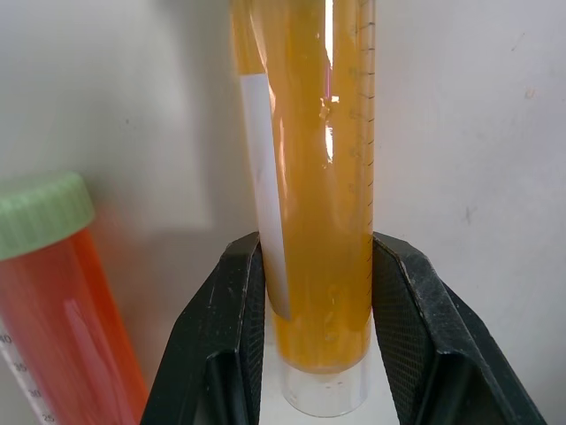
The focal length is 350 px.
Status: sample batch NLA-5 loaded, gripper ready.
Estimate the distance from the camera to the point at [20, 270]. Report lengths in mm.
84 mm
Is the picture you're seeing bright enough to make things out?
Yes, the scene is well lit, with bright reflections on the shiny plastic.
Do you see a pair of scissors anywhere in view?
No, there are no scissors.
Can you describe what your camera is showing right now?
Two black gripper fingers are on either side of a clear tube of orange contents, with a green-capped tube of red contents to the left, against a pale surface.
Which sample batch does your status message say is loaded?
The status message says batch NLA-5 is loaded.
